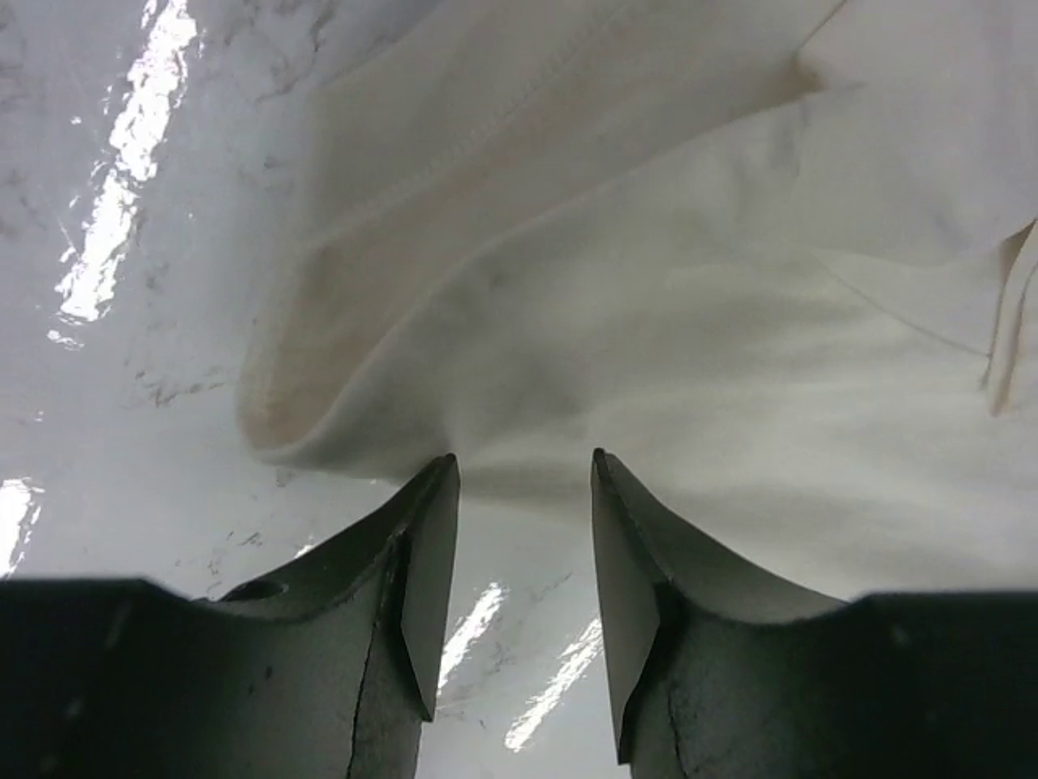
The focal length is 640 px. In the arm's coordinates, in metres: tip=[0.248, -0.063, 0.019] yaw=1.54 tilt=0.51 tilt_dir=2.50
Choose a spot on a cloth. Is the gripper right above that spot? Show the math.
Cloth: at (711, 242)
Where the gripper would land: (509, 452)
Gap right in the image ≈ 0.047 m
Gap up in the image ≈ 0.049 m
Image right, in the arm's axes = (cos(yaw), sin(yaw)) = (cos(1.54), sin(1.54)) = (0.031, 1.000)
Image up, in the arm's axes = (-sin(yaw), cos(yaw)) = (-1.000, 0.031)
Move = gap right × image right + gap up × image up = 0.047 × (0.031, 1.000) + 0.049 × (-1.000, 0.031) = (-0.048, 0.049) m
Target = tip + move = (0.248, -0.063) + (-0.048, 0.049) = (0.200, -0.014) m
Length of the move = √((-0.048)² + 0.049²) = 0.069 m
Lined up (within 0.02 m)? 0.069 ≥ 0.02, so no
